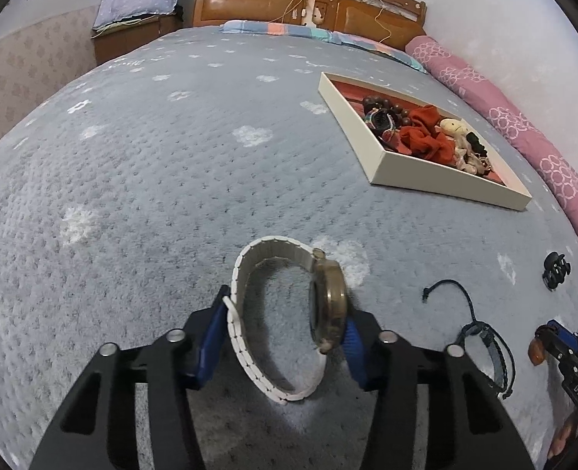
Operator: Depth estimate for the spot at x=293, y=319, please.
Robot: It's about 11.9 centimeters away.
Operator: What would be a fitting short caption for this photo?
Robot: Robot gripper approaching a bracelet-like band
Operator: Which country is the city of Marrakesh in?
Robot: Marrakesh is in Morocco.
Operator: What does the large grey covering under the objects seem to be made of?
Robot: Fabric
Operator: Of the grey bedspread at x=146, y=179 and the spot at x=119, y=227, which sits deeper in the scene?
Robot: The grey bedspread at x=146, y=179 sits farther back.
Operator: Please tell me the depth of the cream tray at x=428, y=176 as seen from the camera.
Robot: The cream tray at x=428, y=176 sits about 18.9 centimeters away.
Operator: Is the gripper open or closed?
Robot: The gripper is open.
